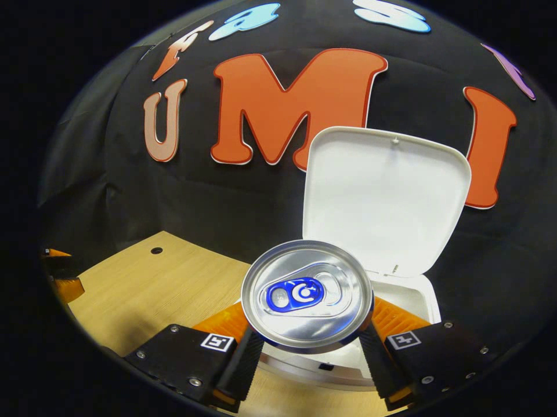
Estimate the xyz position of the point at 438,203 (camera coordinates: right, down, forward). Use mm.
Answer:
(159, -7, 135)

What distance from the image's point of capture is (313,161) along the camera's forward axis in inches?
7.30

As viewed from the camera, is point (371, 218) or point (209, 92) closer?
point (371, 218)

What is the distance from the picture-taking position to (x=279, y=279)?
98 mm

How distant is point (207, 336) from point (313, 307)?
59 mm

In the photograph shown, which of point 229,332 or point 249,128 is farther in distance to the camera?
point 249,128

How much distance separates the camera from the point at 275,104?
281 mm

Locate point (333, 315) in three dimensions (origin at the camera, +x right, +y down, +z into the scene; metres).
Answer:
(0.026, 0.063, 0.078)

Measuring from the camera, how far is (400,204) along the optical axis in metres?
0.158

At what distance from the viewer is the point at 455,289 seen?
10.48 inches

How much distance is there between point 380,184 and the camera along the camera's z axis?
0.162 m

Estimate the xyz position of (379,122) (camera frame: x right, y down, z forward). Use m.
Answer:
(0.153, -0.158, 0.231)

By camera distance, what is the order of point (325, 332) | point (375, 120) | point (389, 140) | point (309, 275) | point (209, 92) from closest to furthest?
point (325, 332) → point (309, 275) → point (389, 140) → point (375, 120) → point (209, 92)

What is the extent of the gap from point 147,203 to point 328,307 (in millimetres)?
701

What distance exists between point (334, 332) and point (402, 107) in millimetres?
331

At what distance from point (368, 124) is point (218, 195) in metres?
0.369

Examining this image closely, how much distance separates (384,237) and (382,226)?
15 millimetres

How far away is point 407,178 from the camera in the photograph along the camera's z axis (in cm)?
14.6

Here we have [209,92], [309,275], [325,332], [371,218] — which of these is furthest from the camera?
[209,92]

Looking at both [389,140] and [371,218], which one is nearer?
[389,140]

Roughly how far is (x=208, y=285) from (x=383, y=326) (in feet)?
1.451

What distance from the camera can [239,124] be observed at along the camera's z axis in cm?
32.7

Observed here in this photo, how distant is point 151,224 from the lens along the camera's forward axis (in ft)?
1.914
